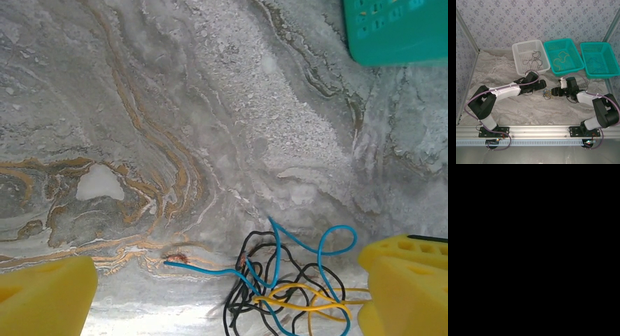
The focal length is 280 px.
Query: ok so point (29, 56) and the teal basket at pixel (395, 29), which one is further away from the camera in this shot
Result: The teal basket at pixel (395, 29) is the more distant one.
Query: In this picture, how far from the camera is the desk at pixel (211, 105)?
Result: Looks like 162 millimeters.
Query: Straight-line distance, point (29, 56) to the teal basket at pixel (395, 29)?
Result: Just about 207 millimeters.
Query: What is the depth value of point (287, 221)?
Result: Estimated at 190 millimeters.
